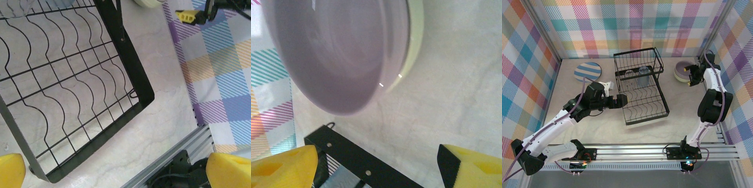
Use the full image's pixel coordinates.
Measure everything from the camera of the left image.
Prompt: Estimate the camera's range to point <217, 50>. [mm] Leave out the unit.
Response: 668

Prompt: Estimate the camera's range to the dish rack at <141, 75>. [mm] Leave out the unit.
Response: 423

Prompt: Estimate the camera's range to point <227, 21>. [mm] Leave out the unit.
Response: 630

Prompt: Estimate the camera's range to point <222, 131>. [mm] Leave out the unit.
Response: 711

